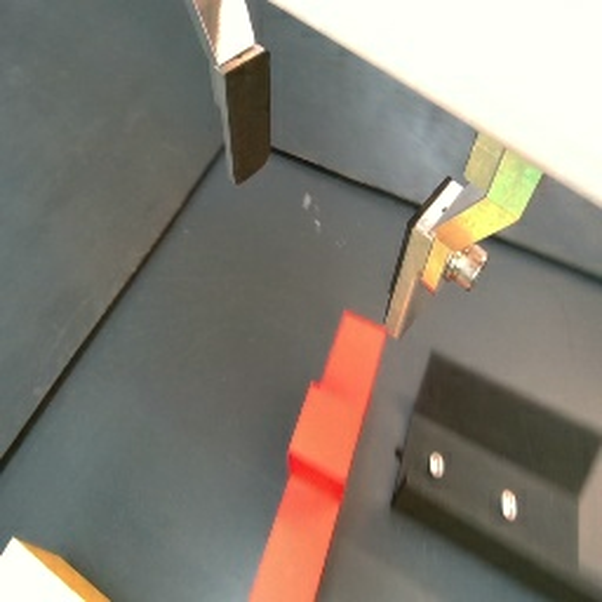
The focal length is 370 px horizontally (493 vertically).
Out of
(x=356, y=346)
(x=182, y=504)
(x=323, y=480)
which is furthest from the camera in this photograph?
(x=182, y=504)

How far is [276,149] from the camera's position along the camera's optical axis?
0.445 meters

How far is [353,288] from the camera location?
352 mm

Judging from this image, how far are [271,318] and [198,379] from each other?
76mm

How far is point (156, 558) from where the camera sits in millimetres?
252

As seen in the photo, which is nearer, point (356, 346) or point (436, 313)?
point (356, 346)

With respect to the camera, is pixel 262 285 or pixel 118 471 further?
pixel 262 285

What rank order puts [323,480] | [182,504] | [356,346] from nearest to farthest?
1. [323,480]
2. [356,346]
3. [182,504]

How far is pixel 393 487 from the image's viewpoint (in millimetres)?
270

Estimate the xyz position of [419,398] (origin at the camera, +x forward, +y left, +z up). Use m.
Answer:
(0.285, -0.097, -0.055)

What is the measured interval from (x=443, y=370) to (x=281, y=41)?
0.323 m

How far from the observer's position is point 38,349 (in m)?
0.297

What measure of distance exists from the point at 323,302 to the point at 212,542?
0.577 ft

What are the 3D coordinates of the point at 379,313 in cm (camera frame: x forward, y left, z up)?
(33.8, -7.9, -0.7)

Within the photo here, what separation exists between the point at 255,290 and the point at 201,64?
0.225m

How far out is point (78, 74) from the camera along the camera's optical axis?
0.332 metres

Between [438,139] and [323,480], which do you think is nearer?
[323,480]

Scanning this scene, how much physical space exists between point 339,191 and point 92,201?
24.8 centimetres

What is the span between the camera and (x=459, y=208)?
10.8cm

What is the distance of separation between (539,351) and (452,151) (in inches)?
6.54

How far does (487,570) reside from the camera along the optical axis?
245mm

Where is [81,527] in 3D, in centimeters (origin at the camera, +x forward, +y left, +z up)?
(26.1, 15.3, -12.1)

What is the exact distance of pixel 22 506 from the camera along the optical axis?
0.268 m
